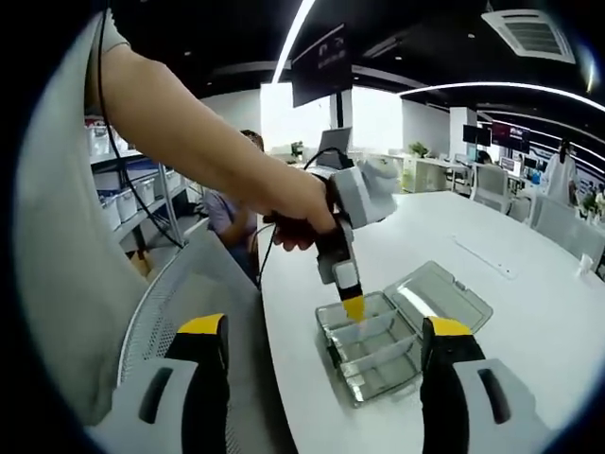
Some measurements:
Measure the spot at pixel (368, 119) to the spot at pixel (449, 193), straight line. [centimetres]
approx. 385.2 cm
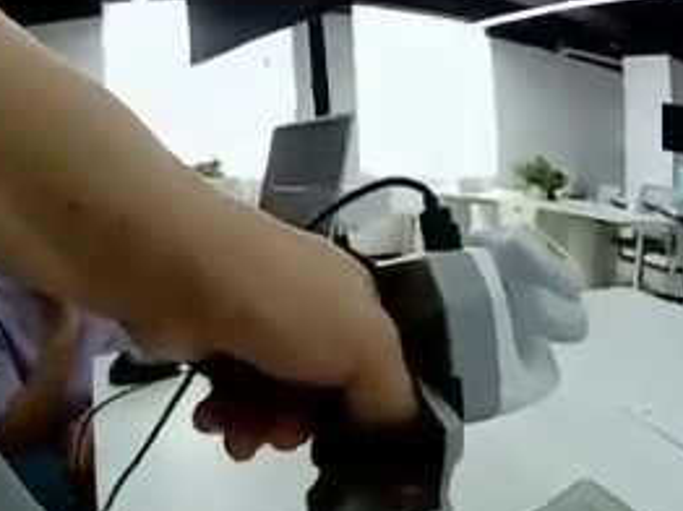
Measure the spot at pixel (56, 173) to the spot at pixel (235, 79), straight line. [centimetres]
approx. 411.0 cm
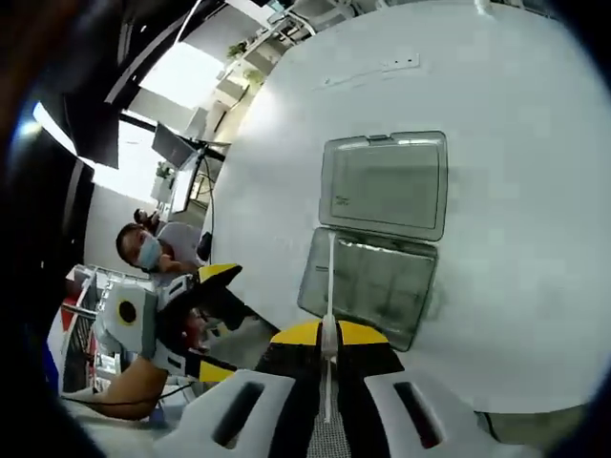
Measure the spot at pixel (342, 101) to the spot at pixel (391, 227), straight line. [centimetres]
approx. 33.3 cm
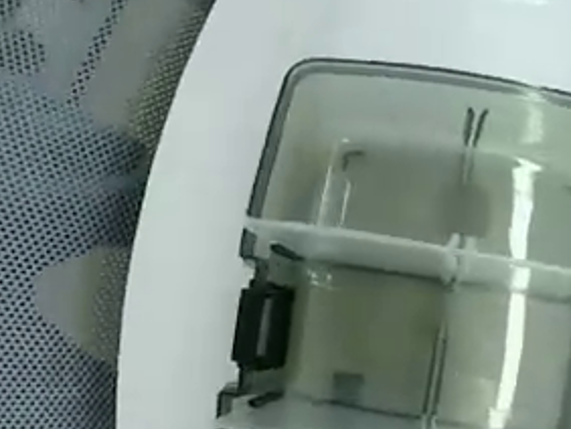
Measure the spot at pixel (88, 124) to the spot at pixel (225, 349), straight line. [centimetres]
approx. 13.6 cm
